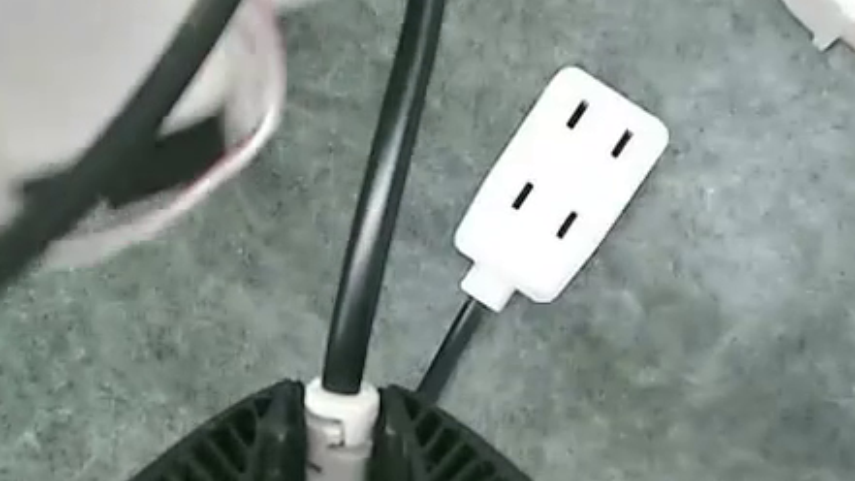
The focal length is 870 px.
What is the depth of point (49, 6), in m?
0.22
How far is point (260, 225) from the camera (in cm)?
21.8
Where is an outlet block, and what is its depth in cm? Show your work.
Location: (559, 185)
Edge pixels: (483, 301), (621, 95)
Span in the image = sqrt((621 - 483)^2 + (301 - 95)^2) = 248 px
True span ≈ 5.7 cm
Distance from the camera = focal length * true span / span in the image = 870 * 5.7 / 248 = 20.0 cm
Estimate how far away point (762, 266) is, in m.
0.22
